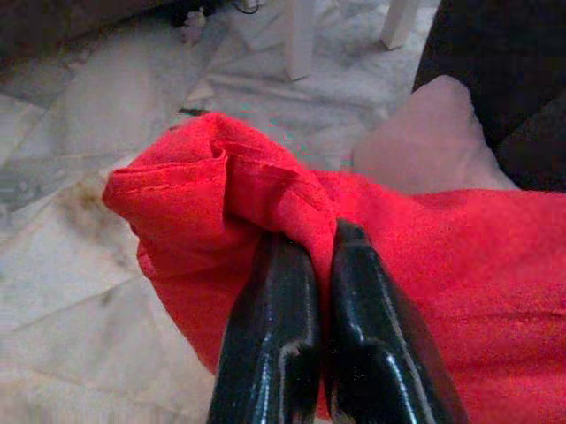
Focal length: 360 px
What's the z-distance of the point at x=519, y=398 from the camera?
a: 87.4cm
b: 41.2cm
c: 19.4cm
d: 9.2cm
Answer:
d
Need depth of the point at x=518, y=402 from the camera.
a: 1.0cm
b: 4.3cm
c: 9.1cm
d: 2.1cm
Answer:
c
Can you tell if the point at x=322, y=230 is closer to the camera than the point at x=479, y=194?
a: Yes
b: No
Answer:
a
How far is the point at x=405, y=18 beyond the point at x=358, y=359 as seen from the camera?
a: 78.0cm
b: 141.2cm
c: 43.1cm
Answer:
a
Find the distance between the point at x=519, y=398 and the point at x=358, y=359.
a: 6.5cm
b: 3.1cm
Answer:
a
What distance separates the point at x=322, y=230 from the point at x=518, y=402?
a: 3.4cm
b: 7.3cm
c: 1.6cm
Answer:
b
What's the range from the camera to the point at x=477, y=397?
a: 9.2cm
b: 2.0cm
c: 4.3cm
Answer:
a
Using depth, how far is the point at x=405, y=18 from the point at x=477, y=397?
a: 44.0cm
b: 92.9cm
Answer:
b
